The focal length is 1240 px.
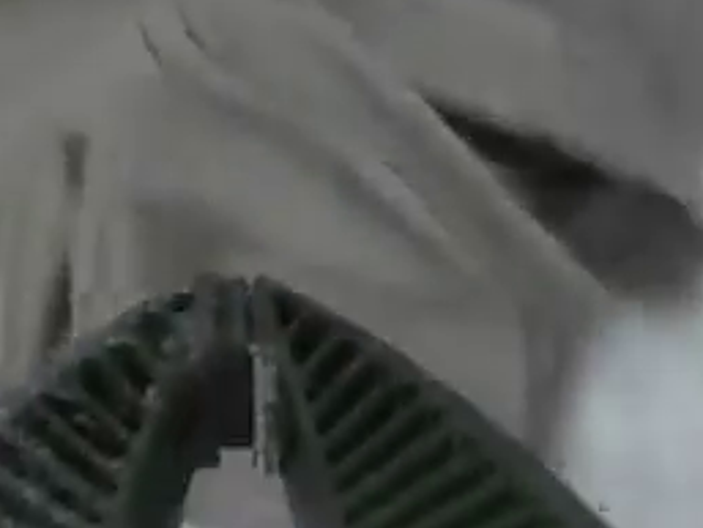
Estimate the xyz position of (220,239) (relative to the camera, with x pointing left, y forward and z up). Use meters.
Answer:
(0.022, 0.204, 0.004)

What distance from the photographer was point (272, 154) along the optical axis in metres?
0.200

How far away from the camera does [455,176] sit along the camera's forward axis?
0.201 meters

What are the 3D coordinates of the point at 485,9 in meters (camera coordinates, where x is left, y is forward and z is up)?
(-0.021, 0.195, 0.040)

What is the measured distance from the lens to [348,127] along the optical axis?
0.199 metres

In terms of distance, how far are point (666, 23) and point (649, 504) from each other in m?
0.090

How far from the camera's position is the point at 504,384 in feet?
0.711

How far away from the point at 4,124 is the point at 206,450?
0.318 feet

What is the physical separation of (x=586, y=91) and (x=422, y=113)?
0.027m

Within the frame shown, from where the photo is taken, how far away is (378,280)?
208mm

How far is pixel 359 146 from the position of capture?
200mm

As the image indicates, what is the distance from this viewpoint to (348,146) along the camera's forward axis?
200mm

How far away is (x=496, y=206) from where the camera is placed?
203 millimetres

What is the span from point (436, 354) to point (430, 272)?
1.5cm

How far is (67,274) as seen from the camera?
0.204 meters

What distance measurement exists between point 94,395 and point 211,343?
1.2cm

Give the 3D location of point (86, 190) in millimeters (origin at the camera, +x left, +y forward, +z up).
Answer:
(43, 200, 12)
